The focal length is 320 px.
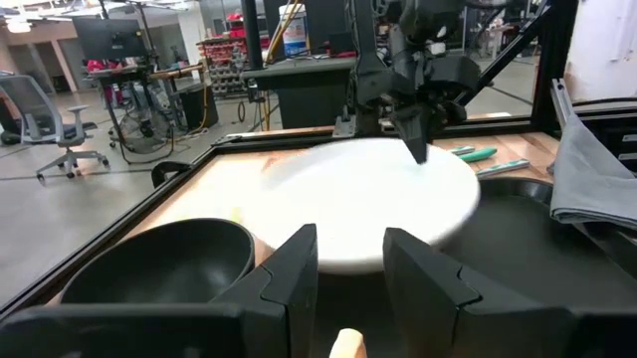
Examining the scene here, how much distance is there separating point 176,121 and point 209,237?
2.58m

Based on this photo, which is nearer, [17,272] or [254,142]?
[254,142]

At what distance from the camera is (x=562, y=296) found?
229mm

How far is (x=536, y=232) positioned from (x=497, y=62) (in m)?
0.30

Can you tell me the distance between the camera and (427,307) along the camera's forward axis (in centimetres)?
7.0

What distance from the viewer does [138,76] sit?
233.6 cm

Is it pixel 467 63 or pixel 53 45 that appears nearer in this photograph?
pixel 467 63

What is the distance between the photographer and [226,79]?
9.340 feet

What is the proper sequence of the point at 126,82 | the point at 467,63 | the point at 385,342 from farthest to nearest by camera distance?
the point at 126,82 → the point at 467,63 → the point at 385,342

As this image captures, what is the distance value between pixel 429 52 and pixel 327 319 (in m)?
0.36

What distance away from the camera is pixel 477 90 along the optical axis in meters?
0.49

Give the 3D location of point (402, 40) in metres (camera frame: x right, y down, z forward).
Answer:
(0.114, -0.197, 0.447)

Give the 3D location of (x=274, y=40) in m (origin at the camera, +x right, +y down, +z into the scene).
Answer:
(-0.137, -0.413, 0.937)

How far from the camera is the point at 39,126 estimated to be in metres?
1.96

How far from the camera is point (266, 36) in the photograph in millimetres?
978

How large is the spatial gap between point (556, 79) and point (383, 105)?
0.26 meters

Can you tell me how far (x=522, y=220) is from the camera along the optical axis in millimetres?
313
